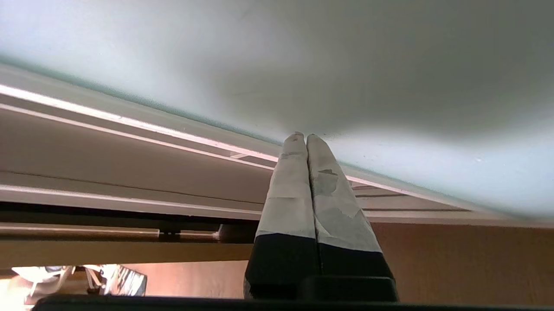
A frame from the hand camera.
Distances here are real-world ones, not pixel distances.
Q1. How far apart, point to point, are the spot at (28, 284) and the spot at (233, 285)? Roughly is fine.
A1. About 180 cm, straight-line.

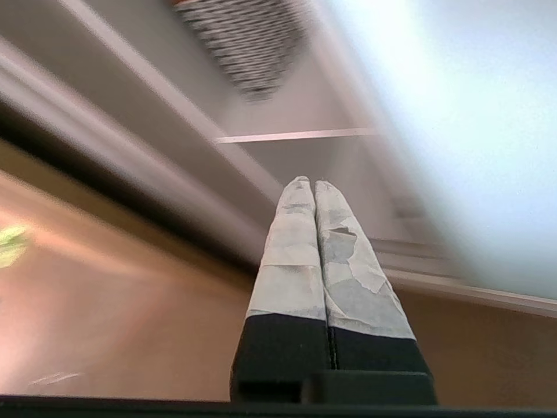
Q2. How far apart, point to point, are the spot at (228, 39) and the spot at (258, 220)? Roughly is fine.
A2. About 37 cm, straight-line.

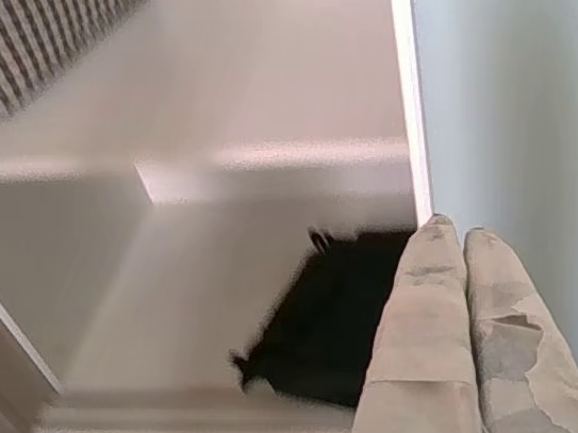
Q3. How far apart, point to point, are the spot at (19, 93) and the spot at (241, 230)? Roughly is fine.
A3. About 54 cm, straight-line.

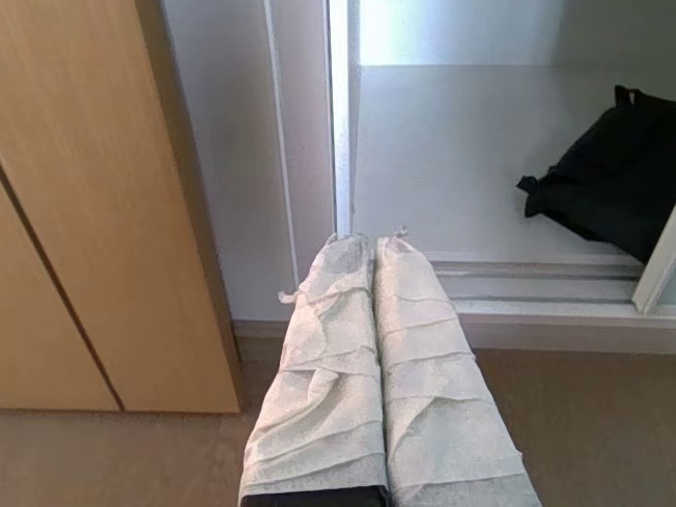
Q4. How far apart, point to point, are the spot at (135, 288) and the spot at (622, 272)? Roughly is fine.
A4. About 65 cm, straight-line.

